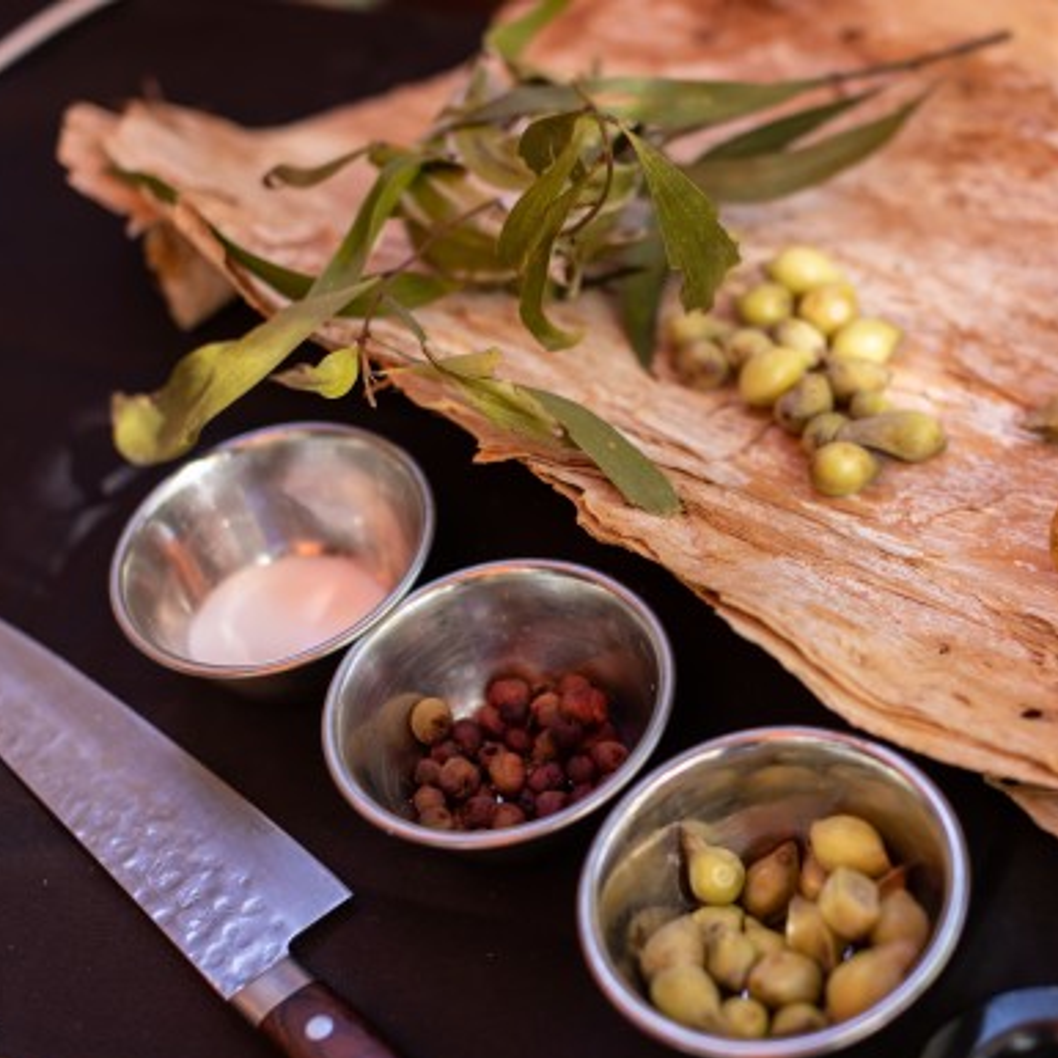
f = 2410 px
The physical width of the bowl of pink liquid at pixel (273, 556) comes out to 71 millimeters.
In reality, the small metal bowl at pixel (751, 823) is 69 millimeters wide.
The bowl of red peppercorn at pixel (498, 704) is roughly 70 millimeters across.
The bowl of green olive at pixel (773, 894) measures 70 millimeters across.
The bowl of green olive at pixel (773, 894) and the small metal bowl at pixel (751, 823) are 17 millimeters apart.
